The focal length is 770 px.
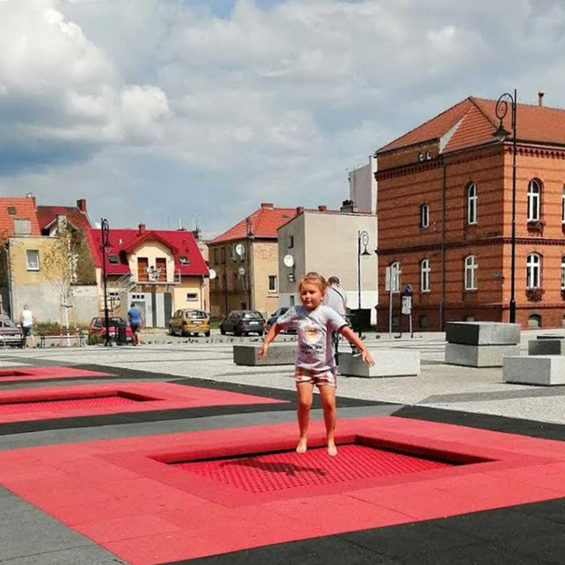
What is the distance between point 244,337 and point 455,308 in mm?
12081

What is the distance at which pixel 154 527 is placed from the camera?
470 cm

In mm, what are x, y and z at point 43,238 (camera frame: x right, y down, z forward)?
(-19661, -3630, 63188)

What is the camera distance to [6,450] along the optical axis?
7578mm

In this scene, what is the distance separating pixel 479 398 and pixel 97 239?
67.4m

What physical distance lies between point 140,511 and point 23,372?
1311cm

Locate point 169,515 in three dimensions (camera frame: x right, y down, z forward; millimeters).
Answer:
(-734, 1506, 4973)

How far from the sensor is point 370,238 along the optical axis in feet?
215

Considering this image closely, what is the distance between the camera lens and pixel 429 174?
4497cm

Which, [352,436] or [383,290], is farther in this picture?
[383,290]

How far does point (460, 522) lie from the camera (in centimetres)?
480

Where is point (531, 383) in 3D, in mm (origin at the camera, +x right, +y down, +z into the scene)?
(4357, 1774, 13445)

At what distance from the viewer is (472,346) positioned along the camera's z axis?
1694cm

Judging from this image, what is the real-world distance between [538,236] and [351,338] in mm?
36506

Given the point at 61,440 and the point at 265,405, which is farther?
the point at 265,405

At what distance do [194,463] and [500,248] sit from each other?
3526 cm

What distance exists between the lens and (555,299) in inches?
1624

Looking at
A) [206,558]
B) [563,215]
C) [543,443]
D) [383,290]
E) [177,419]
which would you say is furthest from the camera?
[383,290]

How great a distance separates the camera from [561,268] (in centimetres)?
4172

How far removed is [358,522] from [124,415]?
5.92 m

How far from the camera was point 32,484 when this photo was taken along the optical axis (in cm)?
599

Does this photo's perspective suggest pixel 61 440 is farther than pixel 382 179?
No

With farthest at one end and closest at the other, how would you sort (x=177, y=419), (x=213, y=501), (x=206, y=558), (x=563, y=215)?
(x=563, y=215), (x=177, y=419), (x=213, y=501), (x=206, y=558)
